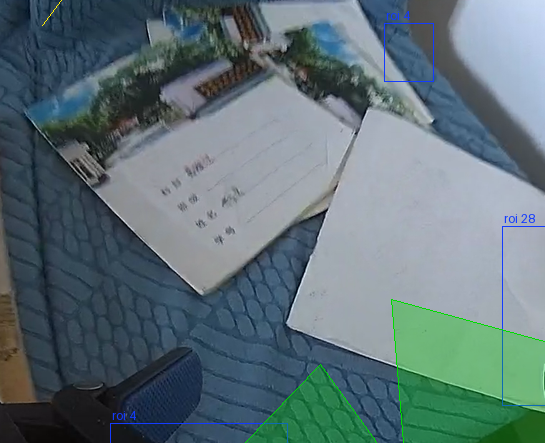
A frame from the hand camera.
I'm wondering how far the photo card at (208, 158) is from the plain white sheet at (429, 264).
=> That's roughly 6.2 inches.
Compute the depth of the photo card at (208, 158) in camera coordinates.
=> The photo card at (208, 158) sits about 13.7 inches away.
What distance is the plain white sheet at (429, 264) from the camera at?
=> 13.1 inches or so.
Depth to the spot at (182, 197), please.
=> Looks like 12.9 inches.
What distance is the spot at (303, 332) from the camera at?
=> Somewhere near 11.5 inches.
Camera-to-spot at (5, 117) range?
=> Maybe 13.4 inches.
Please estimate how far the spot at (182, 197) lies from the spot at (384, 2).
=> Roughly 11.7 inches in a straight line.
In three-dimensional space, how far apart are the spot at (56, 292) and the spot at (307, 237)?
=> Approximately 6.1 inches.
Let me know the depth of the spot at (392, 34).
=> It's about 19.1 inches away.
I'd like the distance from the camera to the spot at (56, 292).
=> Roughly 10.9 inches from the viewpoint.
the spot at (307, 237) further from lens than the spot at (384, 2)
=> nope
